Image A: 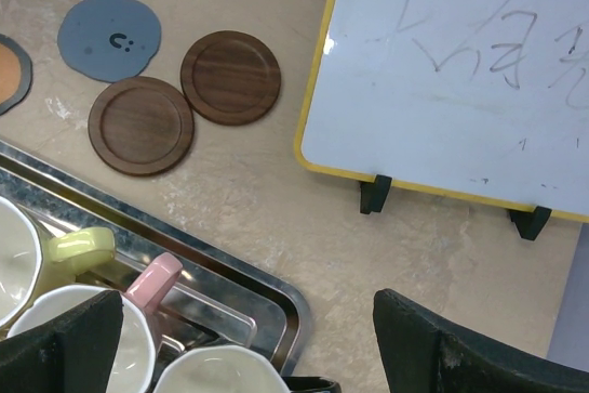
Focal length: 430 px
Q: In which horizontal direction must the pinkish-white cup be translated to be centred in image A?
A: Right.
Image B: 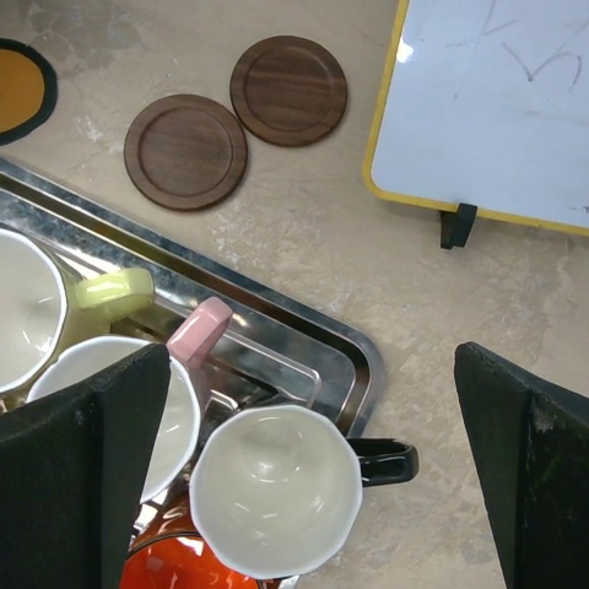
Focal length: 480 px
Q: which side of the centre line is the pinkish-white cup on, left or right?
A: Left.
